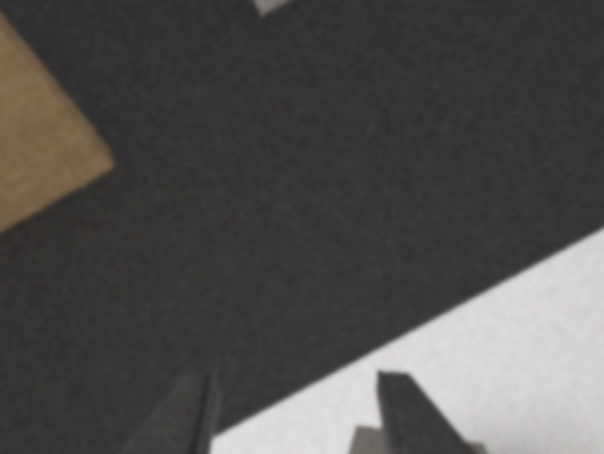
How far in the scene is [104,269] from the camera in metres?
1.944

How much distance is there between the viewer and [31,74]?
77.82 inches

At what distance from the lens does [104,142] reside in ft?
7.709

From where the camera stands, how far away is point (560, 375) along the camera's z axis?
29.0 centimetres

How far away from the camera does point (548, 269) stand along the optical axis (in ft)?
1.064

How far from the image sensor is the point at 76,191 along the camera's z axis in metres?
2.232
